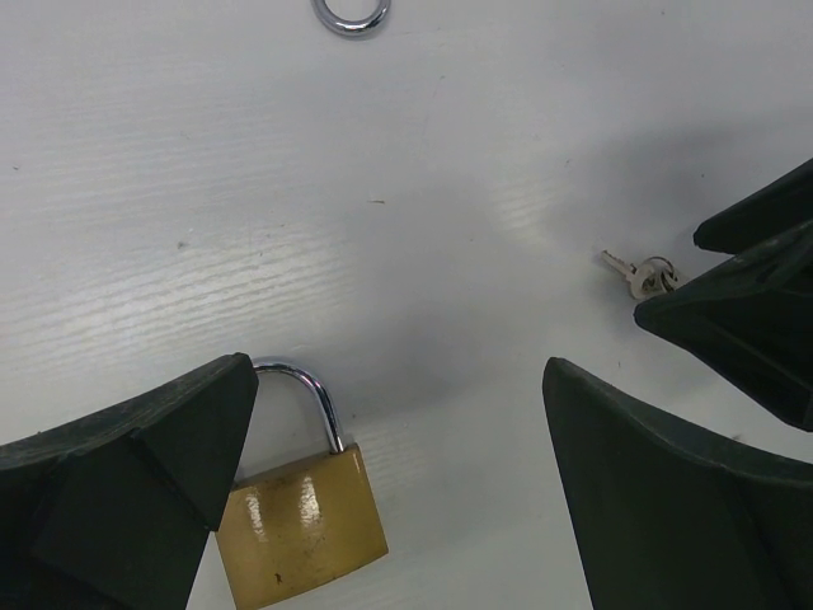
end effector lateral offset to the padlock @ (300, 526): left 43 mm
